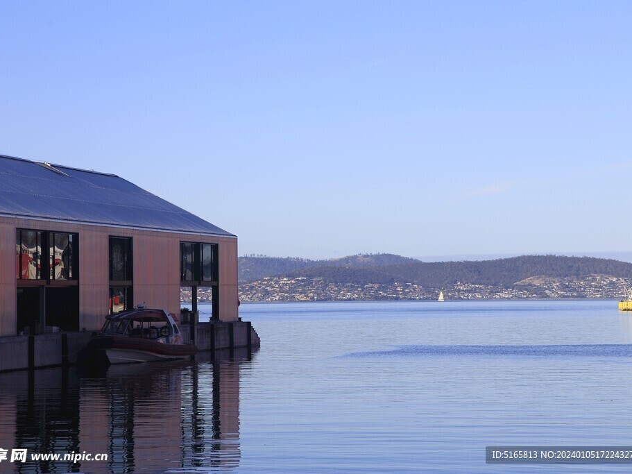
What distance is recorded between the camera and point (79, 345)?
5535cm

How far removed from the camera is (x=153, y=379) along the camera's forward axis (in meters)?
47.1

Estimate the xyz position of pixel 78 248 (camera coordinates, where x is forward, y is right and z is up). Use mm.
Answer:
(56817, -13182, -615)

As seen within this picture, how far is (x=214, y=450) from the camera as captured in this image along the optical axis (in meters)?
24.0

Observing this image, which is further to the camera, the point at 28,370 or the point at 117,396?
the point at 28,370

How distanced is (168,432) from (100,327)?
32632mm

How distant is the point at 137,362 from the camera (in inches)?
2281

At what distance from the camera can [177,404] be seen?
115 ft

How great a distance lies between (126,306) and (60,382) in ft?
60.3

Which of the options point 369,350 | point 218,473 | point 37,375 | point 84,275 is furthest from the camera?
point 369,350

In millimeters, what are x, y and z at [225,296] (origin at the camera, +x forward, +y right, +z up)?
(73065, -6475, -4251)

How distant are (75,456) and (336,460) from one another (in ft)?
19.1

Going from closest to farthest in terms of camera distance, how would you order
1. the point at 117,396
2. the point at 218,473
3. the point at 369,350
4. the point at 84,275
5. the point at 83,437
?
the point at 218,473, the point at 83,437, the point at 117,396, the point at 84,275, the point at 369,350

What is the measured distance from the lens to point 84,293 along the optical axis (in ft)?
188

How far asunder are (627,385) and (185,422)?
2061cm

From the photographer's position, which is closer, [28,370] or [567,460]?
[567,460]

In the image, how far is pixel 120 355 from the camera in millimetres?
55847

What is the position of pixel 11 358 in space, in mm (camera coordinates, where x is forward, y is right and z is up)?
(49099, -14579, -5812)

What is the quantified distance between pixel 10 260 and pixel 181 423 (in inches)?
979

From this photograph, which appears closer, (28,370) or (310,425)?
(310,425)

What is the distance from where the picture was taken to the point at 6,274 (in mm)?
50380

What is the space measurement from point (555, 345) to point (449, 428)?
173 feet

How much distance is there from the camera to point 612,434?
26.9 metres
